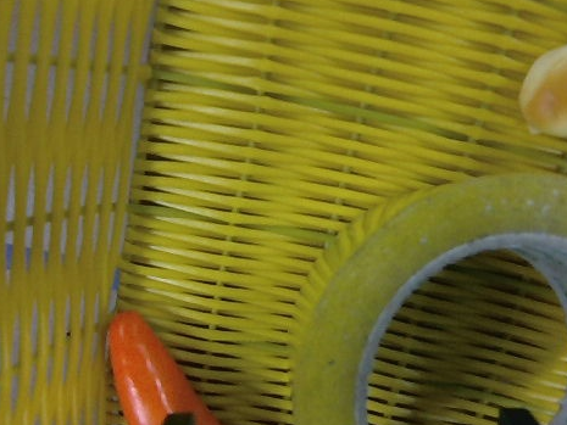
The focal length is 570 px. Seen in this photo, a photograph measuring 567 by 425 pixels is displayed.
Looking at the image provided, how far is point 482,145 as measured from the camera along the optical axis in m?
0.17

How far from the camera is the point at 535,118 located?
0.515 feet

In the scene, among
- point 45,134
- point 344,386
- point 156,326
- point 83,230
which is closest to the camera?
point 344,386

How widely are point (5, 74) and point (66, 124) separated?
0.02 m

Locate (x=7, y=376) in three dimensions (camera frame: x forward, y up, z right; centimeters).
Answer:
(16.3, -4.7, -7.9)

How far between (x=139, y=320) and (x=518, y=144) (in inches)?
5.28

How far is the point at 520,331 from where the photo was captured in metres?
0.19

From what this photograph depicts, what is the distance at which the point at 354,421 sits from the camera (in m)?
0.13

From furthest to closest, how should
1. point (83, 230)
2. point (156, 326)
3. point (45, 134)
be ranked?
point (156, 326) → point (83, 230) → point (45, 134)

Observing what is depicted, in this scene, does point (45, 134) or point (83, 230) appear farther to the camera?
point (83, 230)

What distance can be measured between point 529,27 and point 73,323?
0.542 ft

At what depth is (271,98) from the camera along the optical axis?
17.5 cm

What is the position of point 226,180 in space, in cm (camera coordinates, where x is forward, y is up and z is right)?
(18.2, 1.0, -1.8)

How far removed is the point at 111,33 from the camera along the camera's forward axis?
16.2 centimetres

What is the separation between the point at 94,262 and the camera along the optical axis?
182mm

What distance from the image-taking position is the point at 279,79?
0.571ft

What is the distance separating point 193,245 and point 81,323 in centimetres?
4.3

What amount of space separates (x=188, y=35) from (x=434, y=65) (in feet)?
0.24

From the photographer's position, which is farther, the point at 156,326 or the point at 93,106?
the point at 156,326

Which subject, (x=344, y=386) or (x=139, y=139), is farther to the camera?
(x=139, y=139)

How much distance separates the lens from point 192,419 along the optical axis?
0.13m

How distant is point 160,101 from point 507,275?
12.6cm

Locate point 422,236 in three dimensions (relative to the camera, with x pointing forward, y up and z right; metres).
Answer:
(0.128, -0.006, 0.032)
